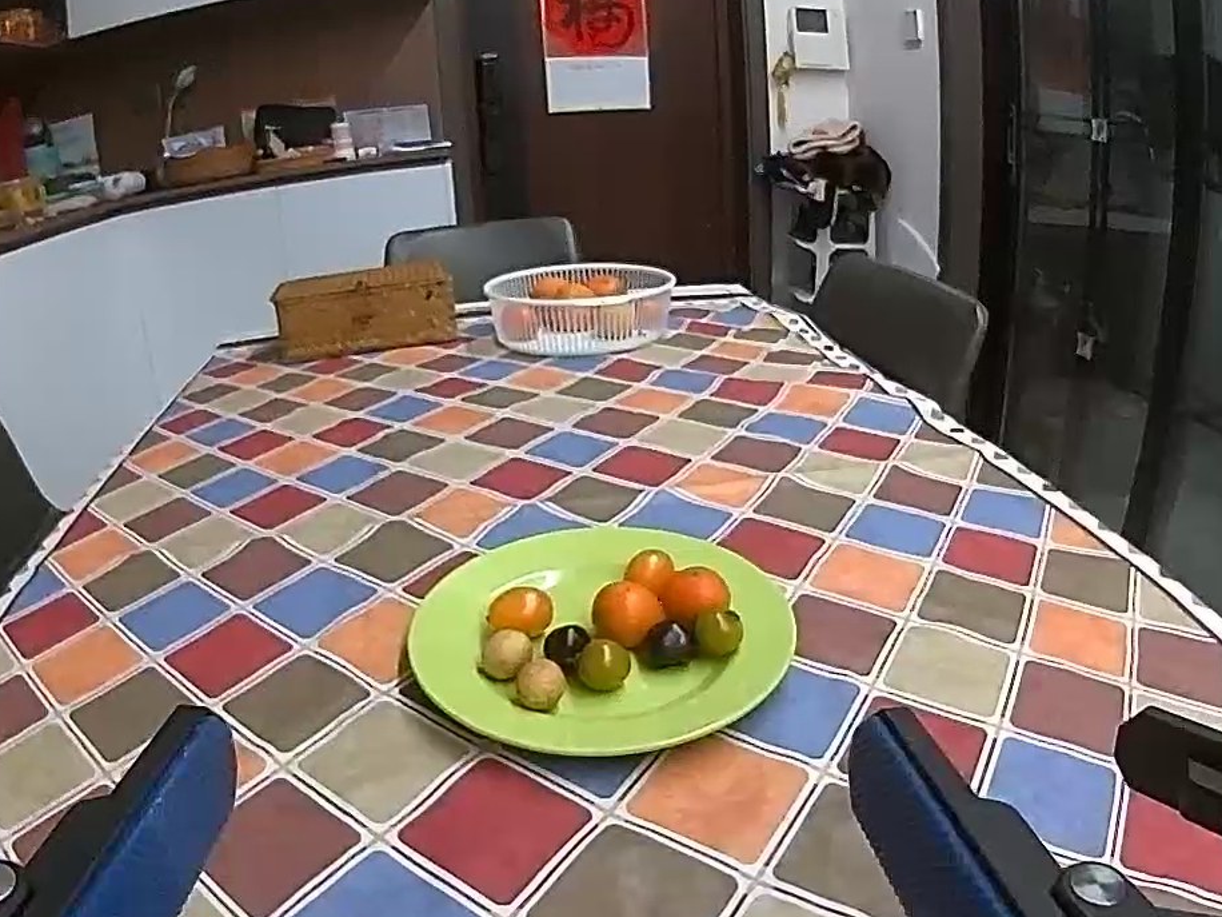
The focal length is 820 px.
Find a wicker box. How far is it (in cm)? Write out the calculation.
Location: (362, 307)
Opposite edges: (277, 322), (452, 299)
Span in the image = √((452 - 277)² + (322 - 299)²) = 177 px
Real span ≈ 24.7 cm
Distance from the camera = focal length × real span / span in the image = 820 × 24.7 / 177 = 114.4 cm
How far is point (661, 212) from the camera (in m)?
2.557
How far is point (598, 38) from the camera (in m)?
2.294
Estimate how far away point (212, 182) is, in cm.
195.7
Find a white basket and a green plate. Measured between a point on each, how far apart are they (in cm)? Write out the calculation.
White basket: at (621, 319), depth ≈ 103.2 cm
Green plate: at (651, 712), depth ≈ 40.5 cm
Gap across the image ≈ 33.3 cm
Depth gap = 103.2 - 40.5 = 62.7 cm
Total distance = √(gap across the image² + depth gap²) = √(33.3² + 62.7²) = 71.0 cm
